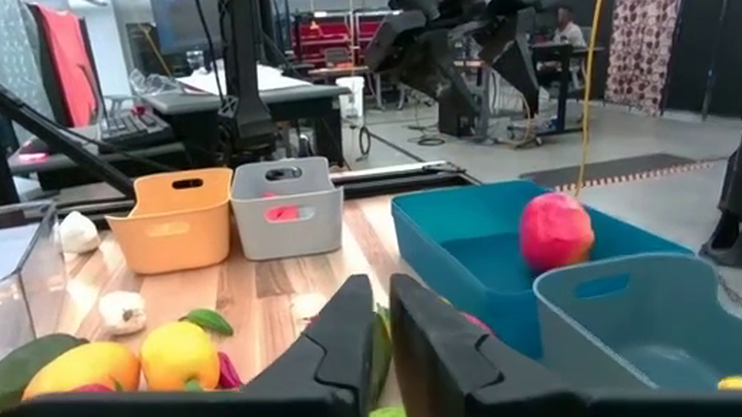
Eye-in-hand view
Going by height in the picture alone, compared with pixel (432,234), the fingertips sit lower.
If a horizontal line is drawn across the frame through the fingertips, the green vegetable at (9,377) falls below it.
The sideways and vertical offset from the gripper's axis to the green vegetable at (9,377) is 23.3 cm to the left and 15.4 cm down.
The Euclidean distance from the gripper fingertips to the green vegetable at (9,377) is 32.0 cm.
